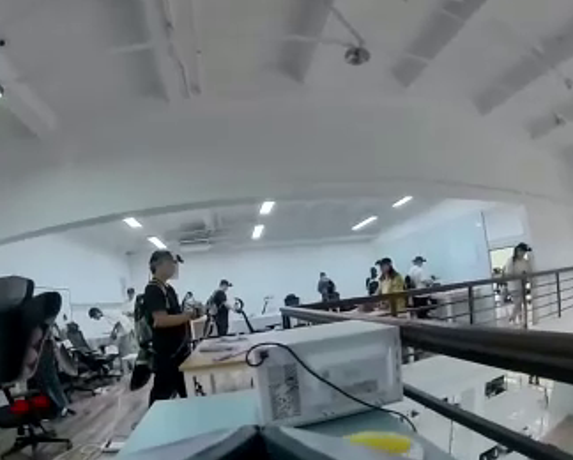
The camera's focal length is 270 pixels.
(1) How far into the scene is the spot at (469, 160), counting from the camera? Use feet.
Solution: Estimated at 10.6 feet.
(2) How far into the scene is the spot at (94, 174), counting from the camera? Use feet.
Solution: Estimated at 7.3 feet.
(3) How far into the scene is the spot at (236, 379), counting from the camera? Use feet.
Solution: Estimated at 9.9 feet.
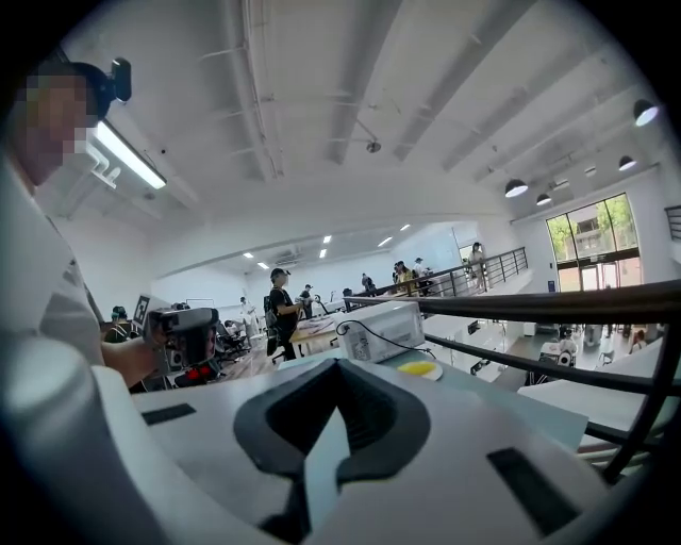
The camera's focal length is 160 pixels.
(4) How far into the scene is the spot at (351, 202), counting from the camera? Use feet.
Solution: Estimated at 8.5 feet.
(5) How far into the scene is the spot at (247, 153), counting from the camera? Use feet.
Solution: Estimated at 5.8 feet.
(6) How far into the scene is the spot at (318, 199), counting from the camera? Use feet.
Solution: Estimated at 8.1 feet.
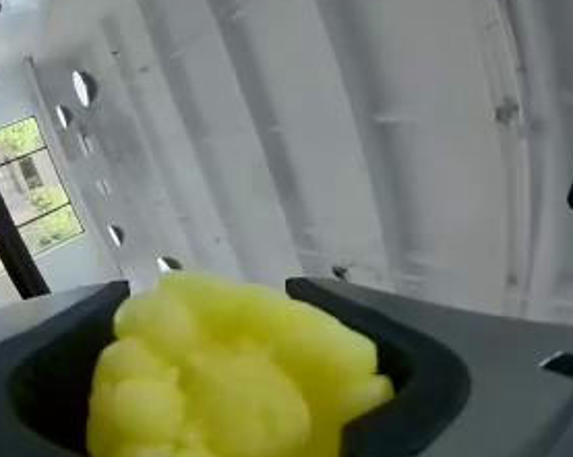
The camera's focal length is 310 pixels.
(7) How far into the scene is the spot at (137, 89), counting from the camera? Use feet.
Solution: Estimated at 14.8 feet.
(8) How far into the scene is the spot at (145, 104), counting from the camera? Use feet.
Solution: Estimated at 15.2 feet.
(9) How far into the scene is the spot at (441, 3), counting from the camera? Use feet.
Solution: Estimated at 5.2 feet.
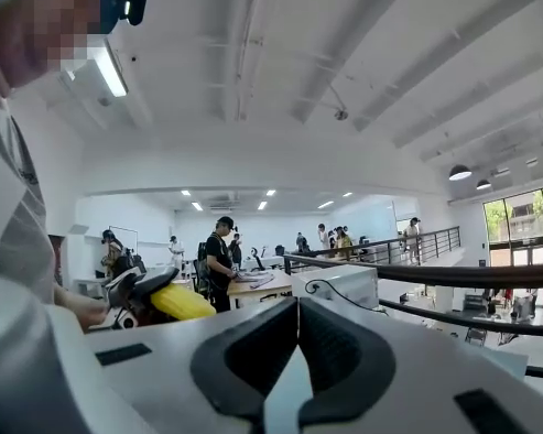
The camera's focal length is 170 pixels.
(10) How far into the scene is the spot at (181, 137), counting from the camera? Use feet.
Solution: Estimated at 7.6 feet.
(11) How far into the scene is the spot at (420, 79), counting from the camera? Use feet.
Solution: Estimated at 4.8 feet.
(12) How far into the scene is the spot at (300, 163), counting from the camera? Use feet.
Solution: Estimated at 8.8 feet.
